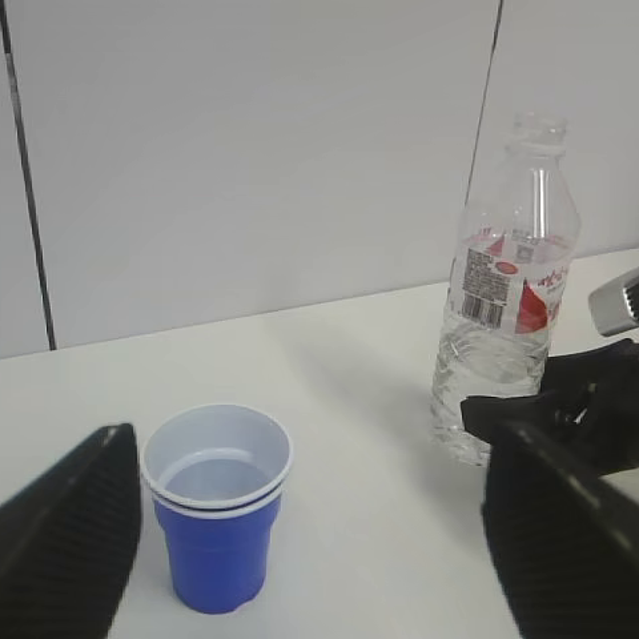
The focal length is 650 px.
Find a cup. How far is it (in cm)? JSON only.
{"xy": [214, 466], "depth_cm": 36.0}
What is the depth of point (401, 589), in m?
0.358
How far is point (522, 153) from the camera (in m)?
0.388
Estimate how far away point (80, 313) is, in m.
0.545
